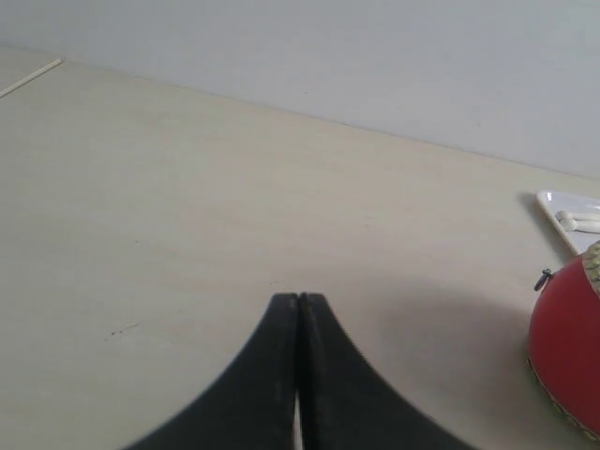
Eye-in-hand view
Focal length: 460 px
the spot at (140, 290) depth estimate: 34.7 cm.
the spot at (476, 318) depth (from camera): 39.6 cm.
greater camera distance (the spot at (195, 190), the spot at (158, 321)): The spot at (195, 190).
distance camera to the spot at (146, 275): 36.0 cm.
the spot at (64, 207) camera distance: 40.4 cm.
lens-to-spot at (187, 334) distance: 32.3 cm.
distance from the spot at (187, 334) to the spot at (146, 275): 6.5 cm.
